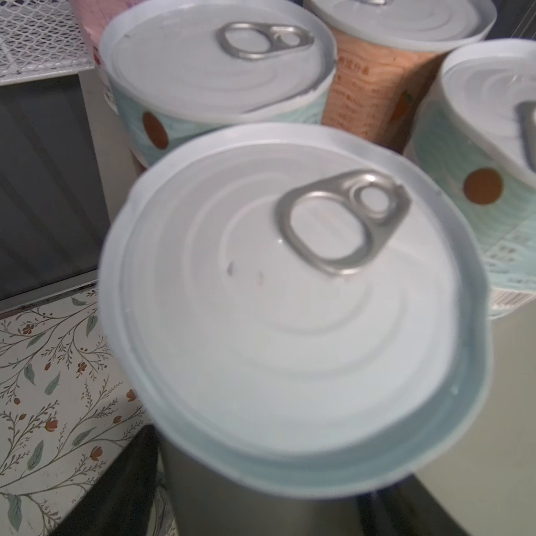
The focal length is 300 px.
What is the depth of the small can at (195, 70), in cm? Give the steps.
Physical size ≈ 7.4 cm
Edge pixels: (113, 91), (332, 37)
Apparent size = √((332 - 113)² + (91 - 37)²) = 226 px
Depth = focal length · physical size / apparent size = 300 · 7.4 / 226 = 9.8 cm
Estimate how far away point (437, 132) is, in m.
0.09
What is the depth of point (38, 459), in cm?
38.5
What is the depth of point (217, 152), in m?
0.07
